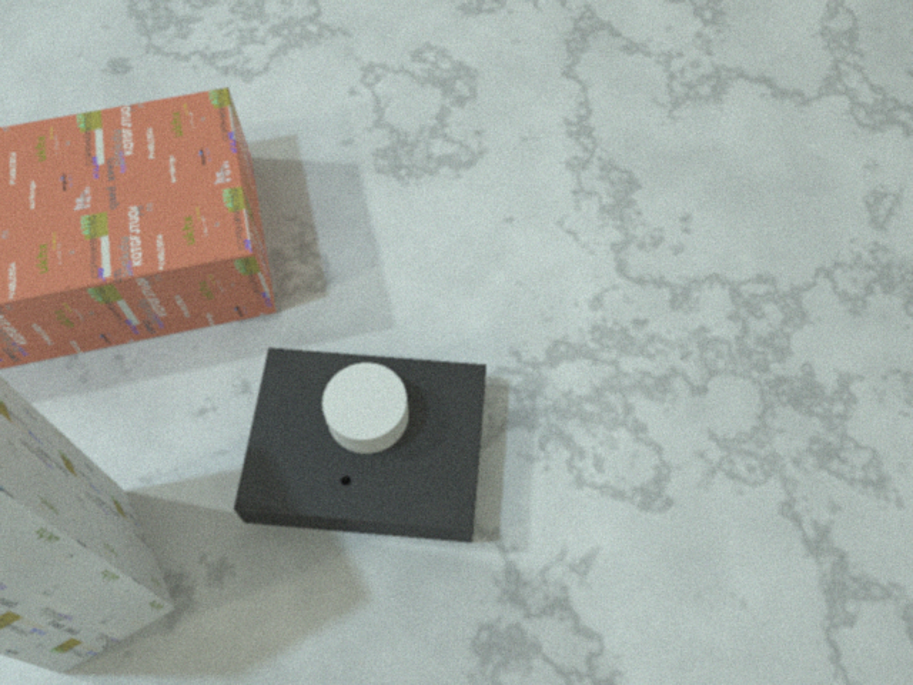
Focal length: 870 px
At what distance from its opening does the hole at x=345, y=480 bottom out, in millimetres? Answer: 10 millimetres
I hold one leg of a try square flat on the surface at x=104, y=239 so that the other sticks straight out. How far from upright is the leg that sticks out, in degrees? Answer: 0 degrees
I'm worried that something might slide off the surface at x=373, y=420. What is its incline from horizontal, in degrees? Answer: 0 degrees
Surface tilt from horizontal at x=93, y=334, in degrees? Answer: 90 degrees
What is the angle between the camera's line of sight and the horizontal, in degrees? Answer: 62 degrees
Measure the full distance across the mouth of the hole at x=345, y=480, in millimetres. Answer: 5 millimetres
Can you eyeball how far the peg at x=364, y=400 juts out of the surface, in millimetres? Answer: 17 millimetres
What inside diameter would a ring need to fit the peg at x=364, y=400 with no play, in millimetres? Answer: 39 millimetres
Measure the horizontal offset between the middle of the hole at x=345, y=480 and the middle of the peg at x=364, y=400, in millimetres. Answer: 34 millimetres
